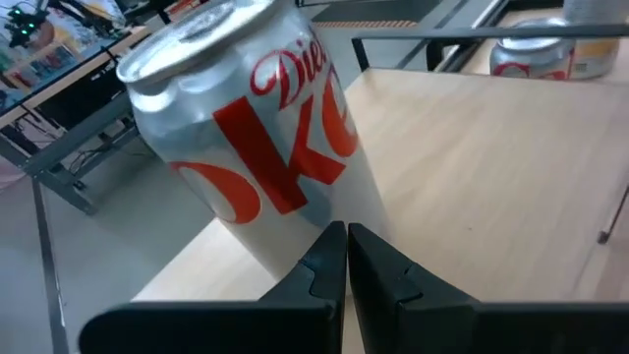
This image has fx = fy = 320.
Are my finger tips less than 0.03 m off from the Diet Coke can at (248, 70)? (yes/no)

no

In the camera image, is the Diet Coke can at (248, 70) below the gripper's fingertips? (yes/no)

no

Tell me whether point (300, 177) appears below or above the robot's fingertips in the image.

above

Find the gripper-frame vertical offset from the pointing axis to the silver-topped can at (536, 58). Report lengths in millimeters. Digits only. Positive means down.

-61

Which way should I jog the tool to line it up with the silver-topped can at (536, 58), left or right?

right

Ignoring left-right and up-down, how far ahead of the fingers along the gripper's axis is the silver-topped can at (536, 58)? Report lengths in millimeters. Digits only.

188

